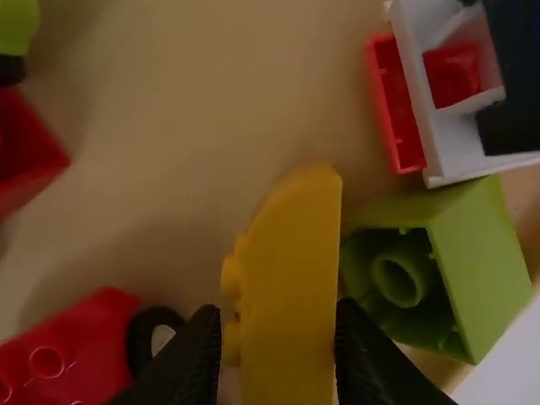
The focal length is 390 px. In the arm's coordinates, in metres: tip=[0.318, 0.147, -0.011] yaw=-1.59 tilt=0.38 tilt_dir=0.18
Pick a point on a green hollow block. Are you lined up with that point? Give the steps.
Green hollow block: at (432, 262)
Going straight down, the gripper lands at: (278, 323)
Offset right in the image ≈ 0.034 m
Offset up in the image ≈ 0.018 m
Image right, in the arm's axes = (cos(yaw), sin(yaw)) = (cos(-1.59), sin(-1.59)) = (-0.019, -1.000)
Image up, in the arm's axes = (-sin(yaw), cos(yaw)) = (1.000, -0.019)
Move = offset right × image right + offset up × image up = 0.034 × (-0.019, -1.000) + 0.018 × (1.000, -0.019) = (0.017, -0.034) m
Target = tip + move = (0.318, 0.147) + (0.017, -0.034) = (0.335, 0.113) m
Distance to move = √(0.017² + (-0.034)²) = 0.038 m
Lined up (within 0.02 m)? 0.038 ≥ 0.02, so no
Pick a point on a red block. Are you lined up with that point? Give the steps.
Red block: at (64, 367)
Going straight down, the gripper lands at: (278, 323)
Offset right in the image ≈ -0.049 m
Offset up in the image ≈ -0.008 m
Image right, in the arm's axes = (cos(yaw), sin(yaw)) = (cos(-1.59), sin(-1.59)) = (-0.019, -1.000)
Image up, in the arm's axes = (-sin(yaw), cos(yaw)) = (1.000, -0.019)
Move = offset right × image right + offset up × image up = -0.049 × (-0.019, -1.000) + (-0.008) × (1.000, -0.019) = (-0.007, 0.049) m
Target = tip + move = (0.318, 0.147) + (-0.007, 0.049) = (0.311, 0.196) m
Distance to move = √((-0.007)² + 0.049²) = 0.049 m
Lined up (within 0.02 m)? 0.049 ≥ 0.02, so no
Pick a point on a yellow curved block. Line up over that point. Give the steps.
Yellow curved block: at (280, 272)
Going straight down, the gripper lands at: (278, 323)
Offset right in the image ≈ 0.002 m
Offset up in the image ≈ 0.021 m
Image right, in the arm's axes = (cos(yaw), sin(yaw)) = (cos(-1.59), sin(-1.59)) = (-0.019, -1.000)
Image up, in the arm's axes = (-sin(yaw), cos(yaw)) = (1.000, -0.019)
Move = offset right × image right + offset up × image up = 0.002 × (-0.019, -1.000) + 0.021 × (1.000, -0.019) = (0.021, -0.002) m
Target = tip + move = (0.318, 0.147) + (0.021, -0.002) = (0.339, 0.145) m
Distance to move = √(0.021² + (-0.002)²) = 0.021 m
Lined up before the move (within 0.02 m)? 0.021 ≥ 0.02, so no
